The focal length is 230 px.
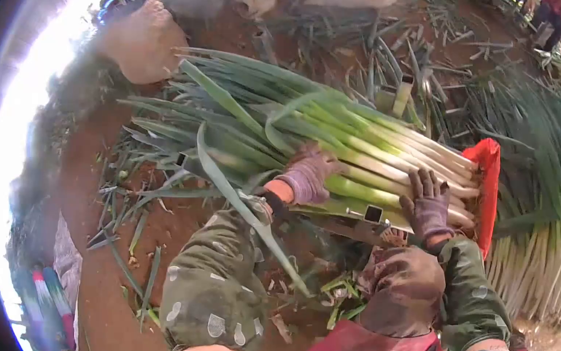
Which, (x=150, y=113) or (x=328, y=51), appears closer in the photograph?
(x=150, y=113)

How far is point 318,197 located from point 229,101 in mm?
300

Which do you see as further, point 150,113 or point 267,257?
point 267,257

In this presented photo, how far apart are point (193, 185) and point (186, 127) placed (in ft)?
1.220

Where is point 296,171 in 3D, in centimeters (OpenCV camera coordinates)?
(3.0, -0.7, 40.9)

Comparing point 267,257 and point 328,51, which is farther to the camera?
point 328,51

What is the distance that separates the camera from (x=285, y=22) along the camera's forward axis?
1.101 metres

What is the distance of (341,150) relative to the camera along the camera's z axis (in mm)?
474

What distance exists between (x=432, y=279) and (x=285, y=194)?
0.272 metres

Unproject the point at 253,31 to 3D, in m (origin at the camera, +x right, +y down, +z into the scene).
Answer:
(-0.203, -0.856, 1.141)

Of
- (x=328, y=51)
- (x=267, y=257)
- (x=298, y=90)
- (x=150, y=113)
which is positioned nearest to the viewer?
(x=298, y=90)

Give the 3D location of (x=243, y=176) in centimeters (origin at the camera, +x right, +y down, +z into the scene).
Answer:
(-7.9, 0.1, 47.6)

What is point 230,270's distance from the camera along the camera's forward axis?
264 millimetres

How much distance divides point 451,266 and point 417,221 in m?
0.135

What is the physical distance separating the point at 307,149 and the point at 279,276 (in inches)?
19.70

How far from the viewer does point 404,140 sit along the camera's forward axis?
1.544ft

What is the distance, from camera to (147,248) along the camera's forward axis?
0.963 meters

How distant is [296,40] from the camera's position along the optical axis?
40.82 inches

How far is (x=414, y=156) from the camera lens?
0.454m

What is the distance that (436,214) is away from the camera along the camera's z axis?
37.7 centimetres

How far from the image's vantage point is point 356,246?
679 mm

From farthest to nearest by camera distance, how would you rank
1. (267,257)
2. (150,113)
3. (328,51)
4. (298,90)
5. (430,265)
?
(328,51), (267,257), (150,113), (298,90), (430,265)

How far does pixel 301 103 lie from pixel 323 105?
52 millimetres
